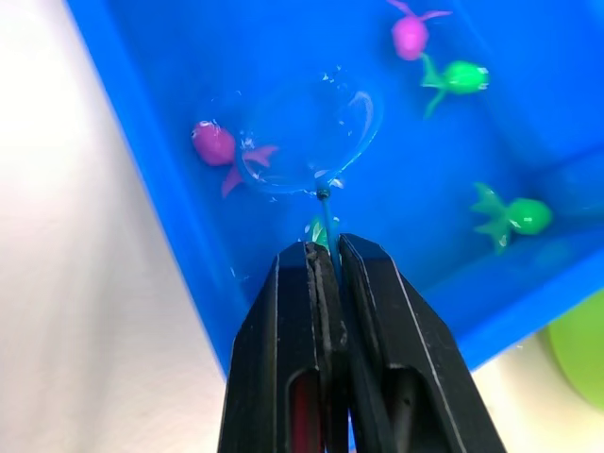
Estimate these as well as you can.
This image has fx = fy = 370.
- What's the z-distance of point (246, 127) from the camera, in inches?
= 6.8
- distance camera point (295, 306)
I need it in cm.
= 6.5
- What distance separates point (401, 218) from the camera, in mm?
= 175
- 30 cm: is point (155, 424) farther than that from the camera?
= no
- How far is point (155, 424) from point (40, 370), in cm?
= 5.3
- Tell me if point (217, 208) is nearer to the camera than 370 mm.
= yes
